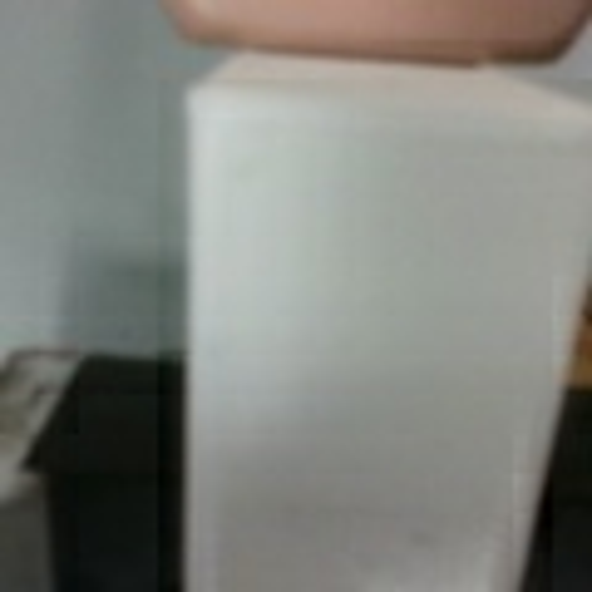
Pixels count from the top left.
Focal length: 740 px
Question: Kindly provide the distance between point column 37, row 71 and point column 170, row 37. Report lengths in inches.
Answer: ~2.1 inches

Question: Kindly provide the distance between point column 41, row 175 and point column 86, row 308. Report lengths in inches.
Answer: ~2.5 inches

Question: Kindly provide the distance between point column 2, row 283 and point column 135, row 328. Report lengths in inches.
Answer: ~2.4 inches

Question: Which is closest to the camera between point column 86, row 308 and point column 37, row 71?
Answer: point column 37, row 71

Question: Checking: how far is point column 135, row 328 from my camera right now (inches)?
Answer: ~13.6 inches

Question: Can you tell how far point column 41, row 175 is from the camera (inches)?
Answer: ~12.3 inches

